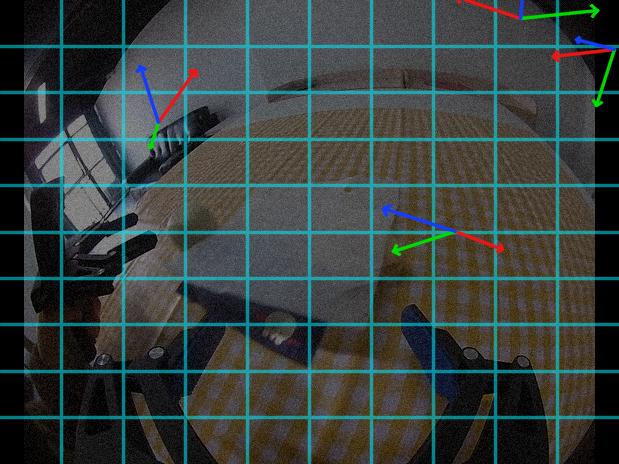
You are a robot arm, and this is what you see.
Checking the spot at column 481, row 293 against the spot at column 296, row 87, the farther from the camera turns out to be the spot at column 296, row 87.
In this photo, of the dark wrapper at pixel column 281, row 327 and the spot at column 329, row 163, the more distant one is the spot at column 329, row 163.
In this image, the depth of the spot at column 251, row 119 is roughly 753 mm.
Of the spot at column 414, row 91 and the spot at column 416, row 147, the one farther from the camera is the spot at column 414, row 91.
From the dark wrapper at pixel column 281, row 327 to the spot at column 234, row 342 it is 47 mm.
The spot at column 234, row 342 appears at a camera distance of 168 mm.
